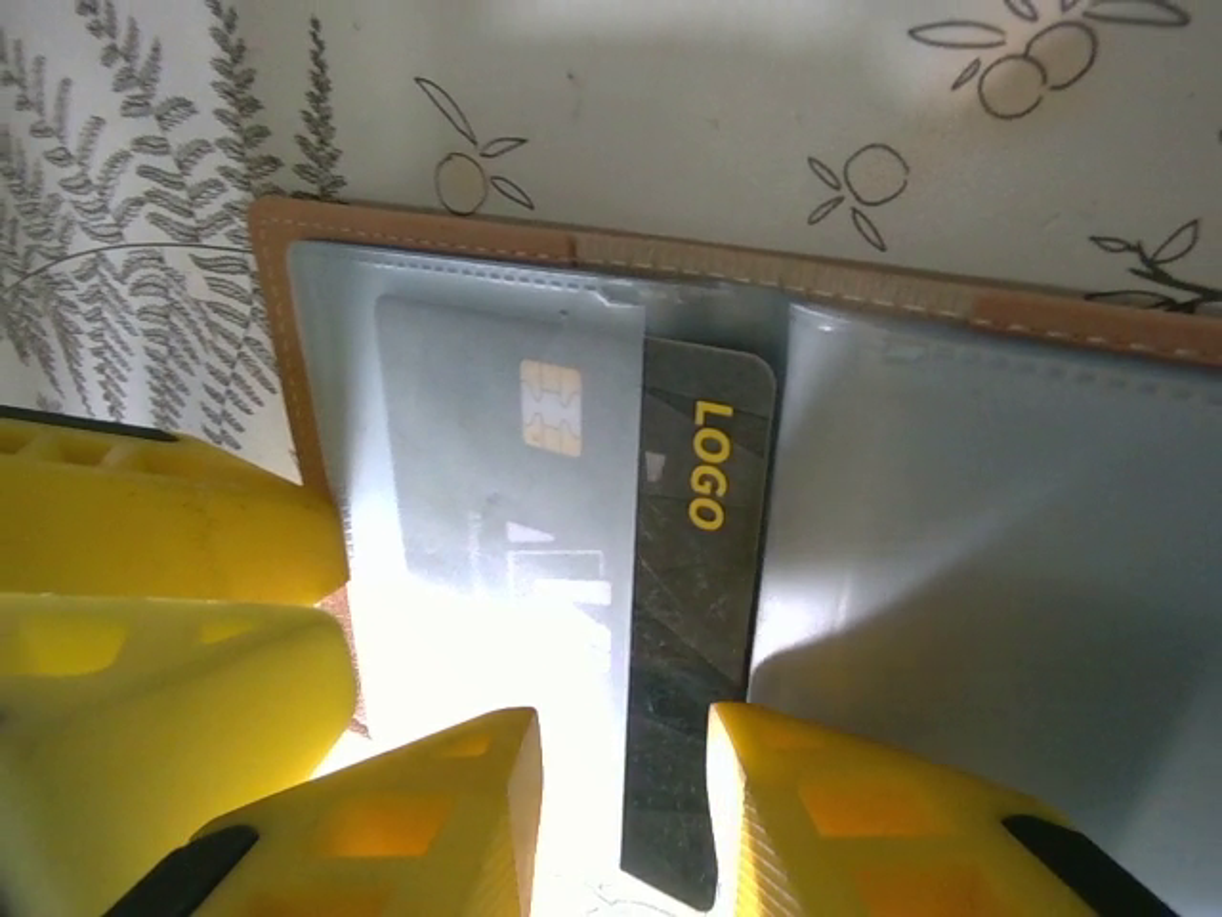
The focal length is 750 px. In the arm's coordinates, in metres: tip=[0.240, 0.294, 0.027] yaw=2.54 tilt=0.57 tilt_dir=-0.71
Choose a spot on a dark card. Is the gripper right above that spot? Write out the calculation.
Dark card: at (697, 574)
Spot straight below the gripper: (660, 701)
Offset right in the picture ≈ 0.006 m
Offset up in the picture ≈ 0.022 m
Picture right, in the arm's axes = (cos(yaw), sin(yaw)) = (cos(2.54), sin(2.54)) = (-0.824, 0.566)
Picture up, in the arm's axes = (-sin(yaw), cos(yaw)) = (-0.566, -0.824)
Move = offset right · picture right + offset up · picture up = 0.006 · (-0.824, 0.566) + 0.022 · (-0.566, -0.824) = (-0.017, -0.015) m
New position = tip + move = (0.240, 0.294) + (-0.017, -0.015) = (0.223, 0.279) m
Length of the move = √((-0.017)² + (-0.015)²) = 0.023 m
Lined up (within 0.02 m)? 0.023 ≥ 0.02, so no
